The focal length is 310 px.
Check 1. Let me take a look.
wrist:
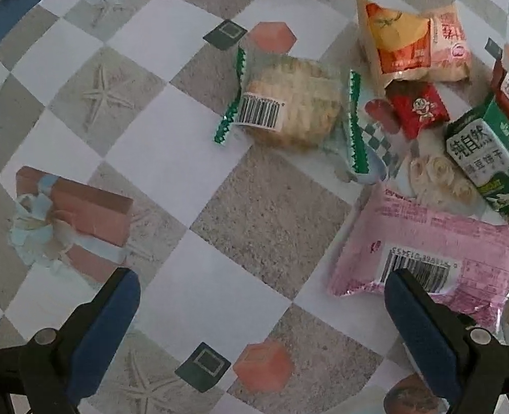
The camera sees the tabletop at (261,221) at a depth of 164 mm.
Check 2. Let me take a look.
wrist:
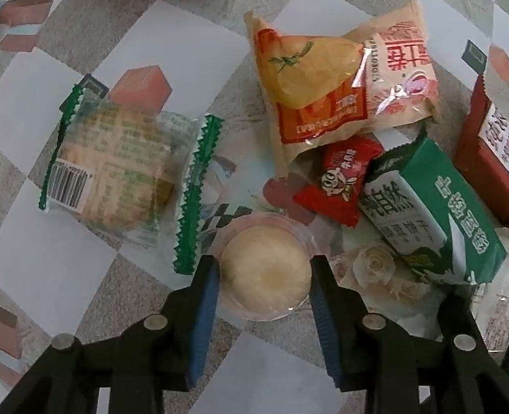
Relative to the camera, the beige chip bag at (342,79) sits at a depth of 107 mm.
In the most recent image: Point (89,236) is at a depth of 131 mm.
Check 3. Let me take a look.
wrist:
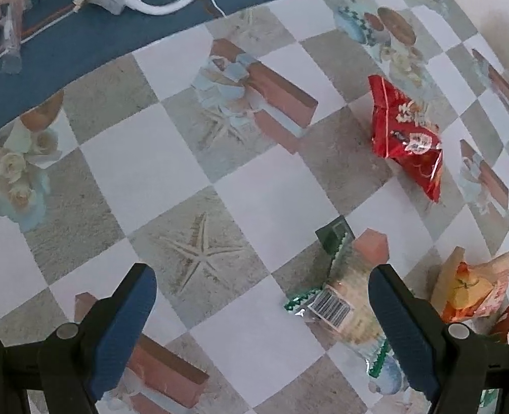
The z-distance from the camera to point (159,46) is 199 mm.
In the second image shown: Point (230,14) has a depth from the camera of 144 mm.
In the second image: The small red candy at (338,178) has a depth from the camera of 126 mm.
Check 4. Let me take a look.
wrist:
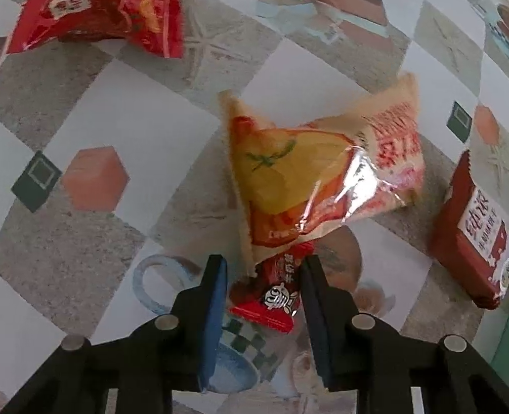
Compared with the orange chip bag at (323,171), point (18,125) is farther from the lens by 21 mm.
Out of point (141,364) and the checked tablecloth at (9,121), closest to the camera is point (141,364).
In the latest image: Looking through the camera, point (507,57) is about 190 mm away.
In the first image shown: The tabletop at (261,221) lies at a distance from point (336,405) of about 115 mm.
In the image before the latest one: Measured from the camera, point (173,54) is 201 mm away.
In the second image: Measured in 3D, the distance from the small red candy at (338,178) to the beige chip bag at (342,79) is 41 mm.
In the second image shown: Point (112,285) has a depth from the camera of 130 mm.
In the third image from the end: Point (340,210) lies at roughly 128 mm from the camera.
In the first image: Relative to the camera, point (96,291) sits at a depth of 153 mm.
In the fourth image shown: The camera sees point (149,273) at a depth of 125 mm.
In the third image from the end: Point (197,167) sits 127 mm from the camera.
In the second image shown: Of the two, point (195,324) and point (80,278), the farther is point (80,278).
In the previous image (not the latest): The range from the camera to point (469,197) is 240 mm.
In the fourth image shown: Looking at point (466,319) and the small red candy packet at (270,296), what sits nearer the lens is the small red candy packet at (270,296).
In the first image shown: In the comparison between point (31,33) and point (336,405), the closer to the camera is point (336,405).
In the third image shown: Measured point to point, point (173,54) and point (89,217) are 128 mm apart.
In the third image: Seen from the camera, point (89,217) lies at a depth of 169 mm.
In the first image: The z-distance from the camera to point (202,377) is 146 mm.
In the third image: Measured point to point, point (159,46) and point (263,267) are 172 mm apart.
